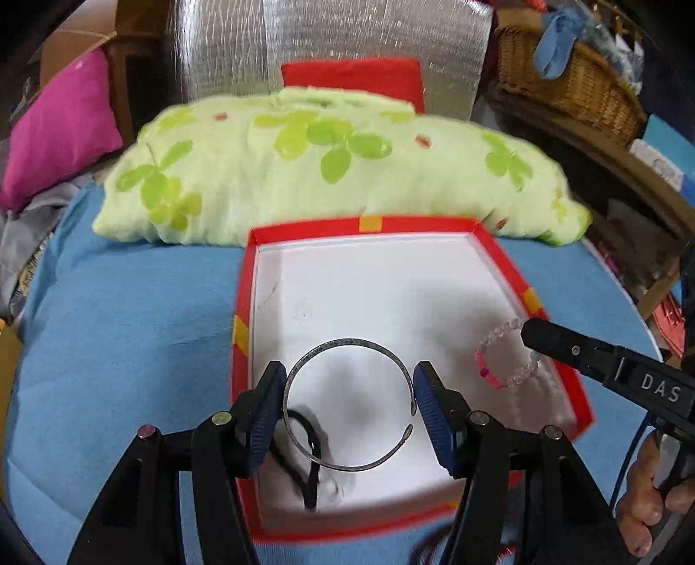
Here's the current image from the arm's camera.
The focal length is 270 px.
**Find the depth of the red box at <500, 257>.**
26.3 cm, roughly.

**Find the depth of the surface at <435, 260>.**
27.4 cm, roughly.

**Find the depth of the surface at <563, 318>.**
24.5 cm, roughly.

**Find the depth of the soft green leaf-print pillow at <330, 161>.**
24.5 cm, roughly.

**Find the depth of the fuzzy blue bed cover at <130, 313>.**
21.1 cm, roughly.

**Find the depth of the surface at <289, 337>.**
20.6 cm, roughly.

